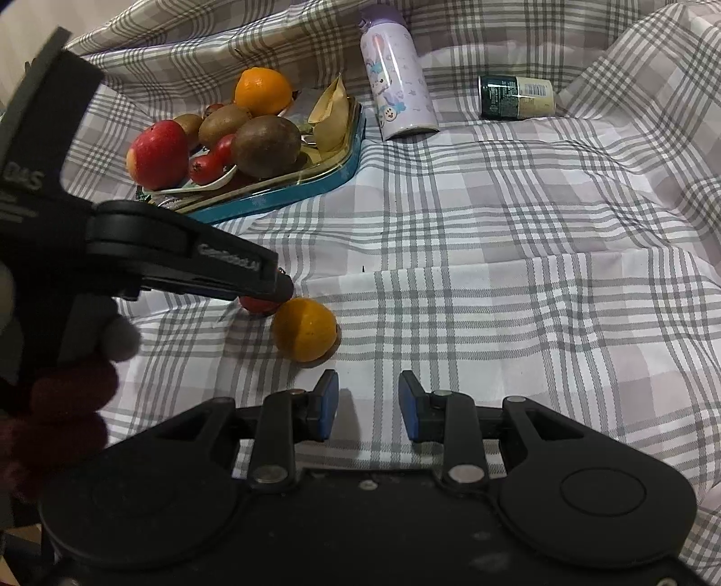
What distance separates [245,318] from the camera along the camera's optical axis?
0.810 feet

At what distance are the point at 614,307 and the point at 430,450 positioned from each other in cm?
15.1

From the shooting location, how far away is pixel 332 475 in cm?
5.8

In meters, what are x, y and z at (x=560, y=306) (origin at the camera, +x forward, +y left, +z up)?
(0.189, -0.119, -0.007)

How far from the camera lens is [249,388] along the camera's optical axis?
21.1 centimetres

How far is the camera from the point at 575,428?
6.8 centimetres

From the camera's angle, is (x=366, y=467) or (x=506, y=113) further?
(x=506, y=113)

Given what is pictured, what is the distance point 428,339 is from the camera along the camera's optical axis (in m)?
0.206

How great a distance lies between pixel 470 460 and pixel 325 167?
0.962ft

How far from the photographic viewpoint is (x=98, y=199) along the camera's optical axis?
0.353 m

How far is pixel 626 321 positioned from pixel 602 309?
0.021m

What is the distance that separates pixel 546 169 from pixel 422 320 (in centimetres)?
20.3

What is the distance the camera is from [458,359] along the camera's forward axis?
19.3 cm

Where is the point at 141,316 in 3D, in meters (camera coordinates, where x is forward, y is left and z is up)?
(0.276, 0.227, -0.020)

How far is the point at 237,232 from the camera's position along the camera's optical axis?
0.319 metres

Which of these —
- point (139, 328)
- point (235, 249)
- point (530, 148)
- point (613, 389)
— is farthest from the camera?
point (530, 148)

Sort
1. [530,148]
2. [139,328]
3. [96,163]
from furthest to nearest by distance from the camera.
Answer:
[96,163]
[530,148]
[139,328]

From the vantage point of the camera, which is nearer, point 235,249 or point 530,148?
point 235,249

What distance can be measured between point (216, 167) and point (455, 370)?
0.284m

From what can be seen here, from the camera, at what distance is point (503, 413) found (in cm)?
8.8

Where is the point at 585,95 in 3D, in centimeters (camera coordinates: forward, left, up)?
(29.1, -25.8, 24.1)

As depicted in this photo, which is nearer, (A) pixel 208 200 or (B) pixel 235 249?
(B) pixel 235 249

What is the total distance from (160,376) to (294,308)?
0.467 feet
